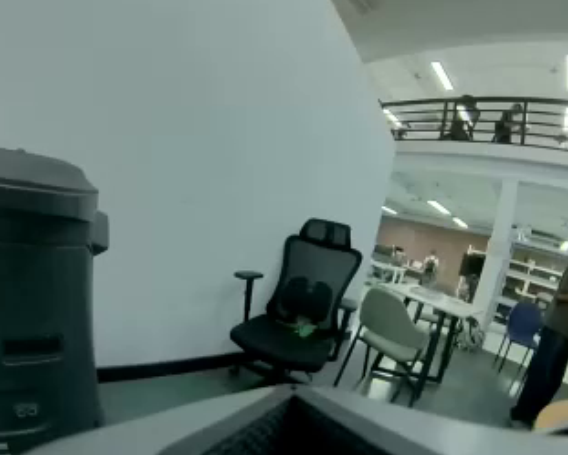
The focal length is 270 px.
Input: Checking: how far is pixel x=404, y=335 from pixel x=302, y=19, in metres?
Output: 2.04
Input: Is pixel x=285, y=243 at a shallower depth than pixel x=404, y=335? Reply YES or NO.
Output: NO
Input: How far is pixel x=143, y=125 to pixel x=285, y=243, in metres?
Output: 1.08
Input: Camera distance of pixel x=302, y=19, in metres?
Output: 1.52
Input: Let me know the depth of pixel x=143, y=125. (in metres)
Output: 1.15
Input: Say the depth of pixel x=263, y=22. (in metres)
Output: 1.38
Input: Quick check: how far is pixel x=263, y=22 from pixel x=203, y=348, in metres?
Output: 1.93
